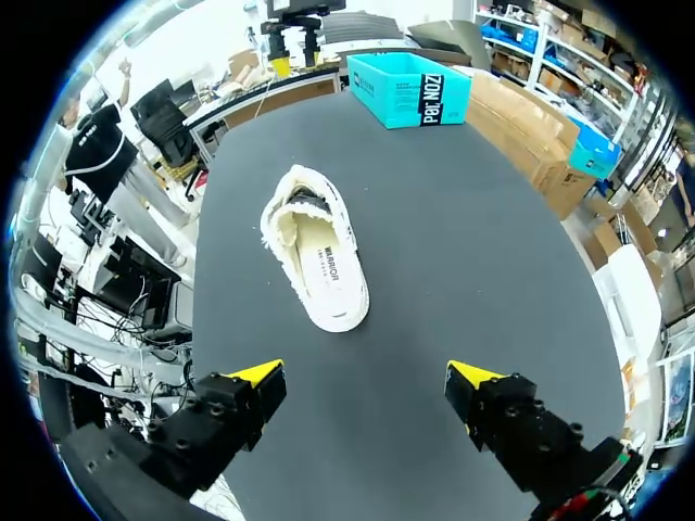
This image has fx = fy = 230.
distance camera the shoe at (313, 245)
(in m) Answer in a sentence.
Seen from the camera, the shoe at (313, 245) lies at a depth of 0.294 m.

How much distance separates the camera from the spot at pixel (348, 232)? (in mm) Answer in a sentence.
The spot at pixel (348, 232) appears at a camera distance of 245 mm.

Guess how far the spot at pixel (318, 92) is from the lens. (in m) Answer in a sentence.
In camera coordinates, the spot at pixel (318, 92) has a depth of 1.062 m.

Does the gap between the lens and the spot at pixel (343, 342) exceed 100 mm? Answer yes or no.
yes

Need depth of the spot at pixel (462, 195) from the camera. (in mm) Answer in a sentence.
The camera sees the spot at pixel (462, 195) at a depth of 353 mm.

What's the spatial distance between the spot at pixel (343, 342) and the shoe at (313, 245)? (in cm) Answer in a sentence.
The spot at pixel (343, 342) and the shoe at (313, 245) are 13.0 cm apart.

